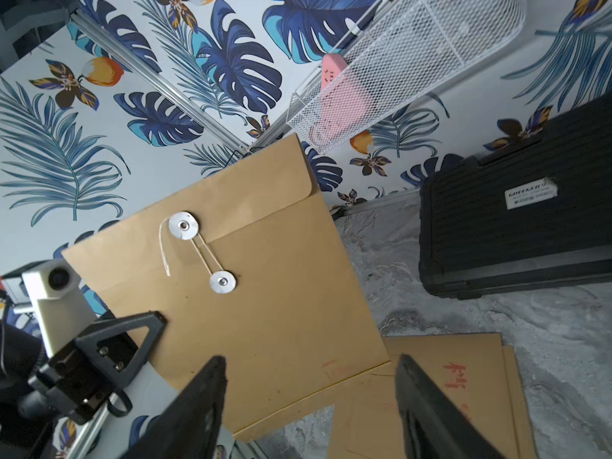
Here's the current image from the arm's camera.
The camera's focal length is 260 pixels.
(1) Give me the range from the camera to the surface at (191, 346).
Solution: 27.0 cm.
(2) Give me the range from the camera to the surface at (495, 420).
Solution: 37.2 cm.
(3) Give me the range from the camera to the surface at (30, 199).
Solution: 60.5 cm.
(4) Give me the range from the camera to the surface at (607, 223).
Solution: 32.8 cm.
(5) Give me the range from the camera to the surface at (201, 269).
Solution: 23.3 cm.
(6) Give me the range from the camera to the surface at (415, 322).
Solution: 54.5 cm.
